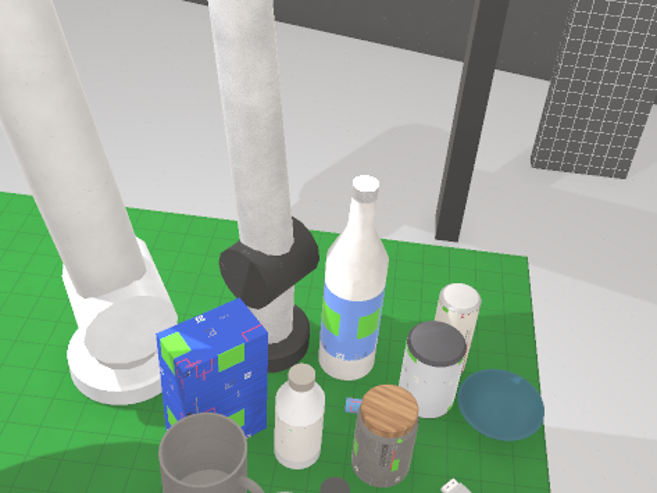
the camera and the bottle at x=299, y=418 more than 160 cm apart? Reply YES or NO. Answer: NO
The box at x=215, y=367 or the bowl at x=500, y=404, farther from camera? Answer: Depth comparison of the box at x=215, y=367 and the bowl at x=500, y=404: the farther is the bowl.
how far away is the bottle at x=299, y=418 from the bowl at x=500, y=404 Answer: The Euclidean distance from the bowl at x=500, y=404 to the bottle at x=299, y=418 measures 29.7 cm.
